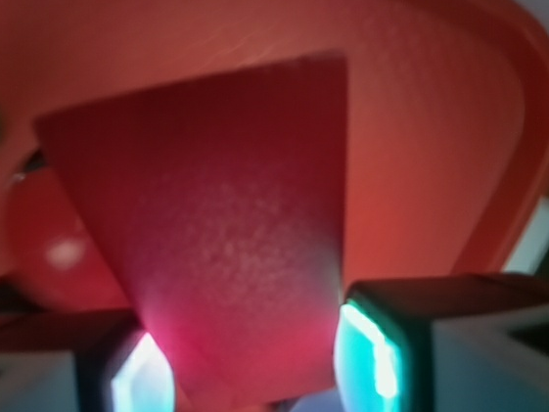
Is the spot at pixel x=501, y=239 further away from the camera than the spot at pixel x=105, y=83? yep
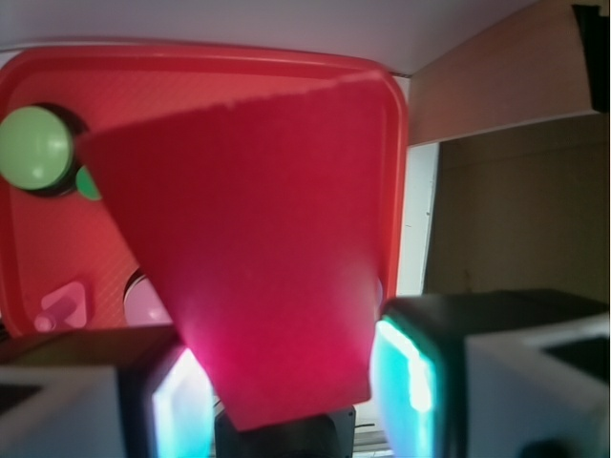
Is the spot at pixel x=72, y=186 further away from the camera than the spot at pixel x=251, y=16? yep
